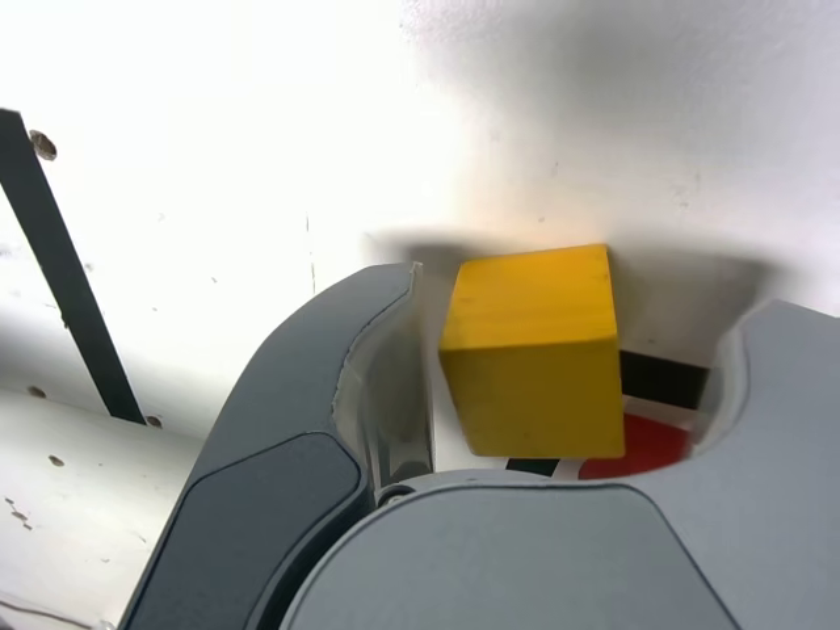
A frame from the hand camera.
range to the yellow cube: 114 mm
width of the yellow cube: 39 mm
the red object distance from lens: 168 mm
